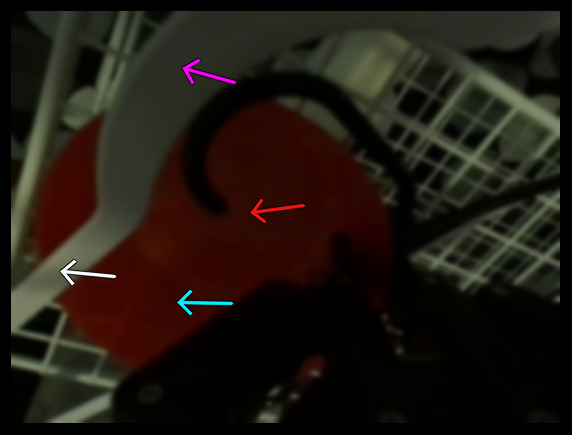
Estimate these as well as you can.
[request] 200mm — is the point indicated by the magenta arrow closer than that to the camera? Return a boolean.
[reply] True
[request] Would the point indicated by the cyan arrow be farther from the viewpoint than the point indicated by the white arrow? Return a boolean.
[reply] True
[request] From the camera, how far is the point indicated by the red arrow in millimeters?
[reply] 140mm.
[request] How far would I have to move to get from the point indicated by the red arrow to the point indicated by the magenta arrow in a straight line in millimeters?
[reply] 55mm.
